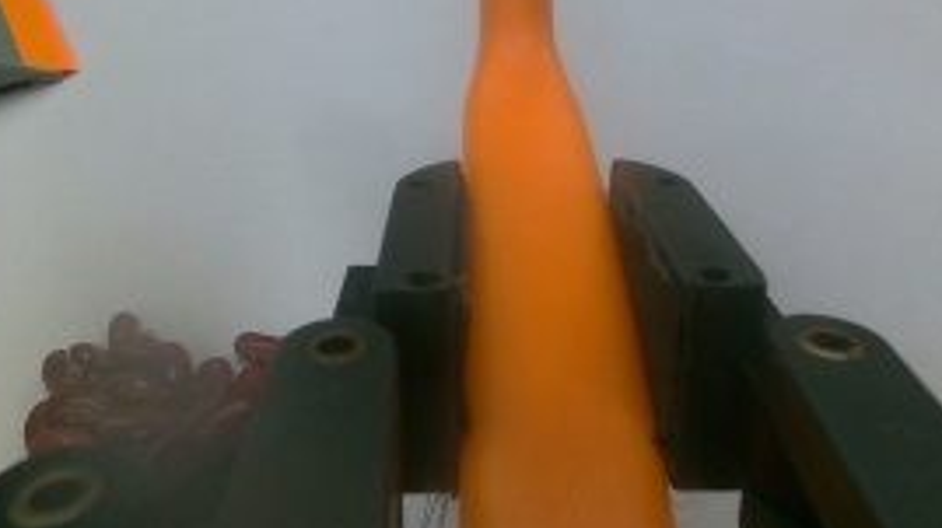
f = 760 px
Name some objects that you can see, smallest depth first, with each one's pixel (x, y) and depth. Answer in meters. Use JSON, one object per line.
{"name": "red bean", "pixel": [43, 442], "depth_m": 0.161}
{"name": "red bean", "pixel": [138, 428], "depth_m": 0.163}
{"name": "red bean", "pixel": [82, 410], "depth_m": 0.166}
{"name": "red bean", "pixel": [127, 389], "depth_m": 0.172}
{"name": "red bean", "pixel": [215, 379], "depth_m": 0.173}
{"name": "red bean", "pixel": [61, 372], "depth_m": 0.177}
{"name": "red bean", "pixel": [173, 358], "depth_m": 0.178}
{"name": "red bean", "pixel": [253, 347], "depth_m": 0.179}

